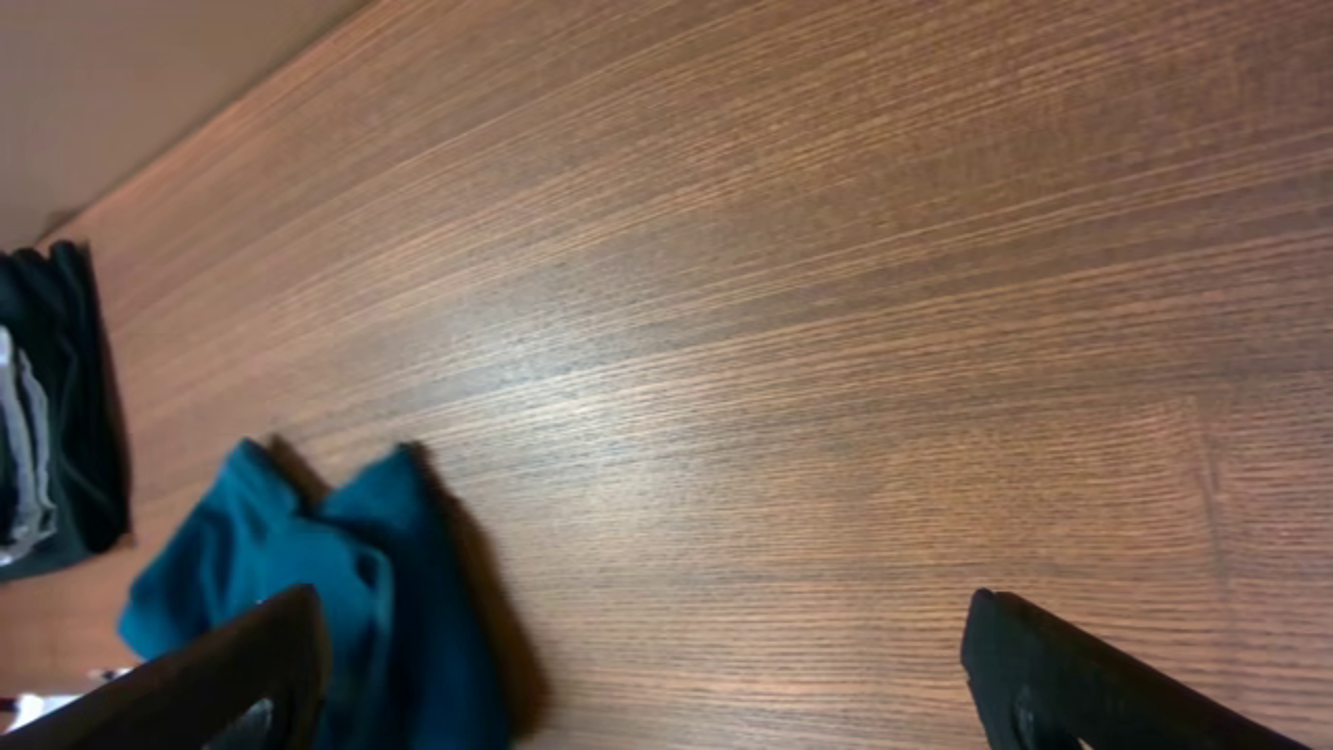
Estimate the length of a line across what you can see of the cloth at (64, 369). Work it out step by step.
Actual size ≈ 25.5 cm
Edge pixels: (64, 242), (64, 565)
Size in the image = 565 − 242 = 323 px
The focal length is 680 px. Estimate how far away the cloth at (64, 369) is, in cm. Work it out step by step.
Depth = focal length × actual size / size in the image = 680 × 25.5 / 323 = 53.7 cm
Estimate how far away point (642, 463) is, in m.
0.299
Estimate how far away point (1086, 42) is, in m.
0.217
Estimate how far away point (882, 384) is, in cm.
25.0
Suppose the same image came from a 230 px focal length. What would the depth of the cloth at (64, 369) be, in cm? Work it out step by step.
Depth = focal length × actual size / size in the image = 230 × 25.5 / 323 = 18.2 cm
